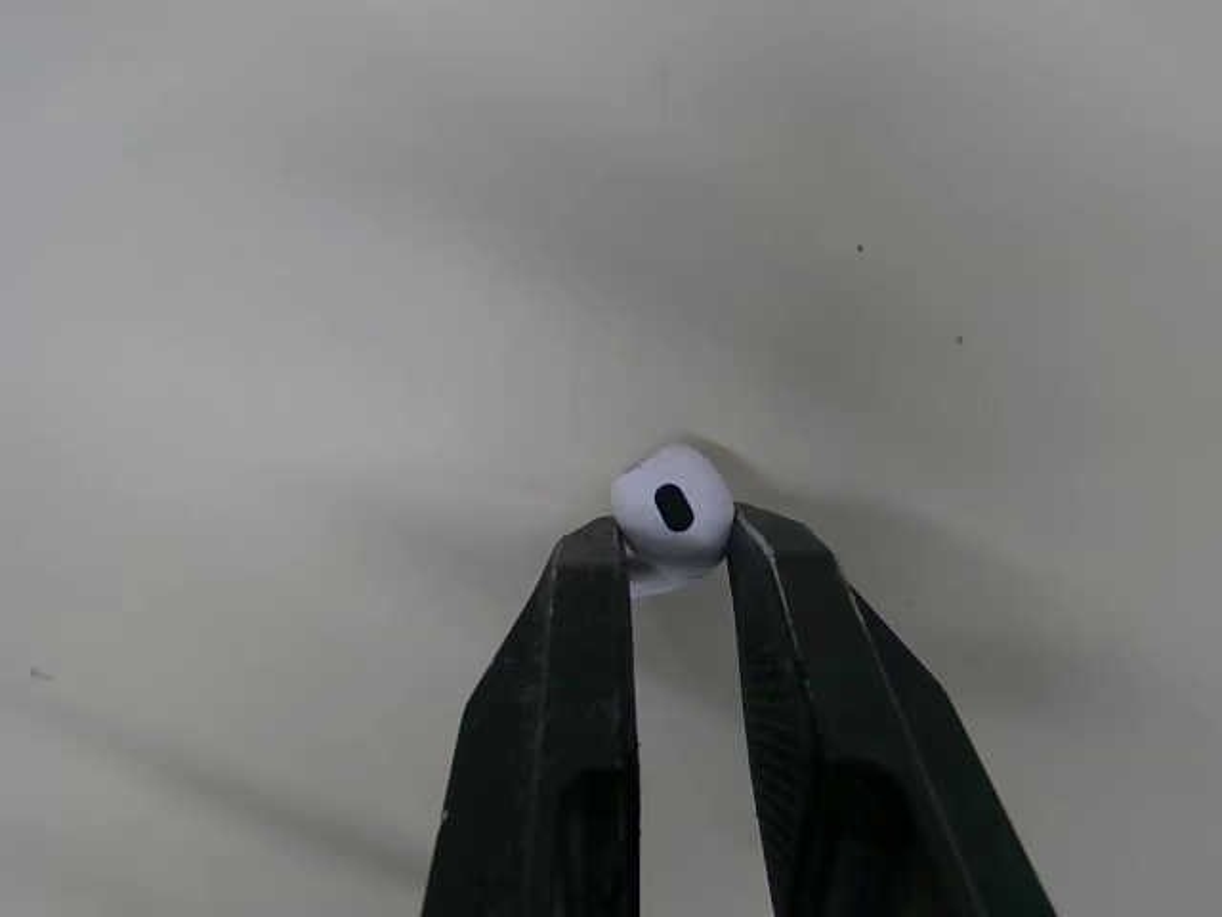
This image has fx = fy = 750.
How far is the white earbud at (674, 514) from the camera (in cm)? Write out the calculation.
Real size ≈ 1.8 cm
Edge pixels: (660, 450), (689, 580)
Size in the image = √((689 − 660)² + (580 − 450)²) = 133 px
Distance = focal length × real size / size in the image = 750 × 1.8 / 133 = 10.2 cm
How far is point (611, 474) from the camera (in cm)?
10.4
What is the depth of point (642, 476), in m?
0.101
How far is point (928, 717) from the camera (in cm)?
6.5
